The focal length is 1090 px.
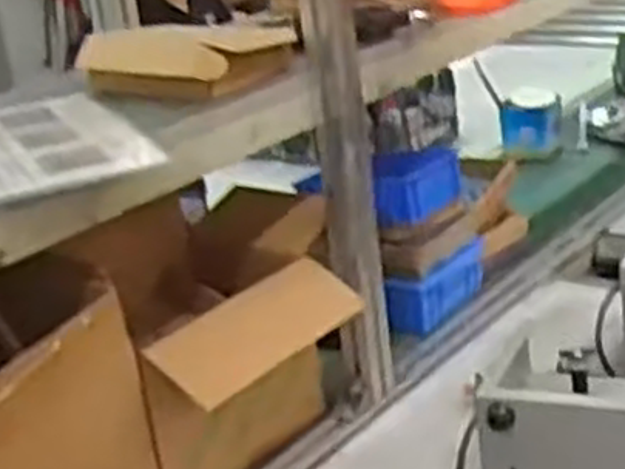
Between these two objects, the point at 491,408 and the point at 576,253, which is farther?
the point at 576,253

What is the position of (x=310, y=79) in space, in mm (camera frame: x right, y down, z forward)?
(-1, -165, 1157)

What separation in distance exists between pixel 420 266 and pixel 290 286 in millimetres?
297

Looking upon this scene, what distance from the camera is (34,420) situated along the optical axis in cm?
92.5

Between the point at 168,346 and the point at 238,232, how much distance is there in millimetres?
345

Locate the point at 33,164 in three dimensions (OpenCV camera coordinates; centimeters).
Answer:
(-23.8, -6.0, 95.0)

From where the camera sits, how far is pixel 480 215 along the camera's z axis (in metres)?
1.526

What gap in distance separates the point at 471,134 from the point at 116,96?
114.6 centimetres

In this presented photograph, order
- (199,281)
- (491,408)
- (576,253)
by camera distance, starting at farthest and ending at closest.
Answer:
1. (576,253)
2. (199,281)
3. (491,408)

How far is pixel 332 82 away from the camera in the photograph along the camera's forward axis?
113.8 cm

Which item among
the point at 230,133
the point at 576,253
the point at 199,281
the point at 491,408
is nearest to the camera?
the point at 491,408

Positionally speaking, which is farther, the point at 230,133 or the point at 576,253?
the point at 576,253

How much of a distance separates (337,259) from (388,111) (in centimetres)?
83.2

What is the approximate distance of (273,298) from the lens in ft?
3.663

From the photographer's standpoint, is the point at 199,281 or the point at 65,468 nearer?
the point at 65,468

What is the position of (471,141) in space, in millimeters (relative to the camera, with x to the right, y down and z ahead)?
(318, -187, 2159)

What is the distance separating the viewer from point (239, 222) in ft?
4.463

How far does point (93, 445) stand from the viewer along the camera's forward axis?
98.8 cm

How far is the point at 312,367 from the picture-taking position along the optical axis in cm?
123.8

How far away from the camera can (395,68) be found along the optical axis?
50.58 inches

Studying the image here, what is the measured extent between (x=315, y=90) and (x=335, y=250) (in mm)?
181

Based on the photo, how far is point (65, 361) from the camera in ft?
3.079

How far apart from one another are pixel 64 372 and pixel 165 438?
168 millimetres
